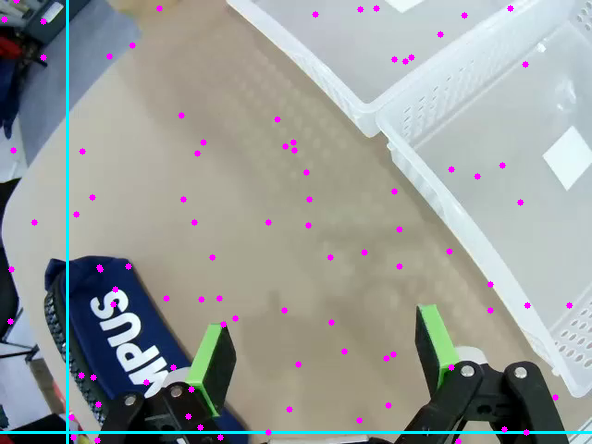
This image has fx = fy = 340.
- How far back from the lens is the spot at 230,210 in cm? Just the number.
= 26.9
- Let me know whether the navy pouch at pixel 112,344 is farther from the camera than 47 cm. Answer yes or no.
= no
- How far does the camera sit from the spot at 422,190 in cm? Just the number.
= 21.8
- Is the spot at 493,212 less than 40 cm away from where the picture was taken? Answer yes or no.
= yes
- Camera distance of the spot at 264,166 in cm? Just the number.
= 26.6
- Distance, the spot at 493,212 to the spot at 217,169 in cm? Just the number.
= 22.3
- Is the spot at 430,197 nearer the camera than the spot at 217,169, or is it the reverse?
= spot at 430,197
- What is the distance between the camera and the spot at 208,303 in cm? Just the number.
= 26.5
